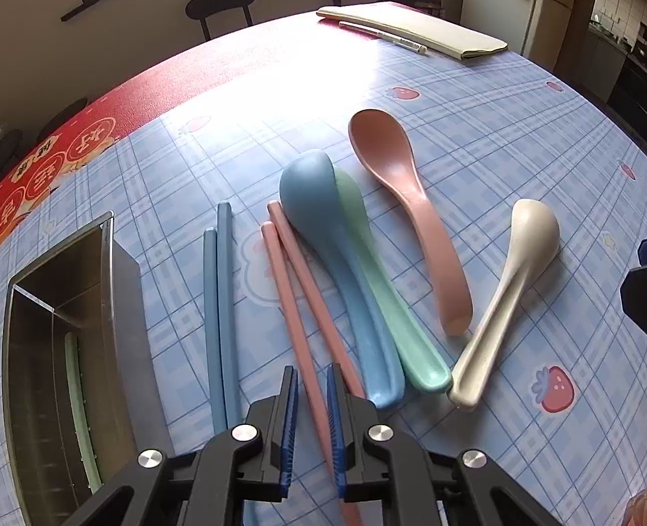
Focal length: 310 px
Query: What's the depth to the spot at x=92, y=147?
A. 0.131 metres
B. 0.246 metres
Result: B.
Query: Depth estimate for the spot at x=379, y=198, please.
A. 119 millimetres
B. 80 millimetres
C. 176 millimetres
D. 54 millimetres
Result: C.
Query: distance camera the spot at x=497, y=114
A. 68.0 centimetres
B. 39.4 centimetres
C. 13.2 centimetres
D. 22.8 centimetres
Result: D.
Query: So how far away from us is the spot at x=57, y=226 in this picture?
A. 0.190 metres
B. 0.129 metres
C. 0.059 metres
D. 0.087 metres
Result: A.
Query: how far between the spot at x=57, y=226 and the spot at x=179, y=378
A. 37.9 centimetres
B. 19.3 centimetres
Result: B.
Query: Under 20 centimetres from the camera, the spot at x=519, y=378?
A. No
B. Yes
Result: B.
